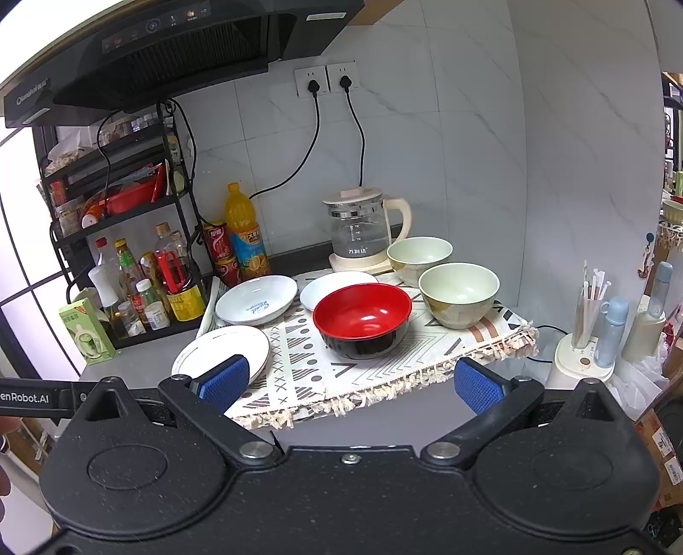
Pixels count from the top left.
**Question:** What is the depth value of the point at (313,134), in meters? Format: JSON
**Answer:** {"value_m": 0.751}

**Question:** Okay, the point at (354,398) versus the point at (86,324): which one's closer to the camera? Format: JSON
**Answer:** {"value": "point at (354,398)"}

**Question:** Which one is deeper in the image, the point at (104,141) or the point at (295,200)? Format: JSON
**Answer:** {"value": "point at (295,200)"}

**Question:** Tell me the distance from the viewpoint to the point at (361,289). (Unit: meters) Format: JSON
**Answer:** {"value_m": 0.563}

